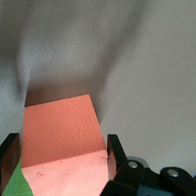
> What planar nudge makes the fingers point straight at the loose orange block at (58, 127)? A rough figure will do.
Relative to where the gripper currently aims, the loose orange block at (58, 127) lies 0 cm to the left and 2 cm up.
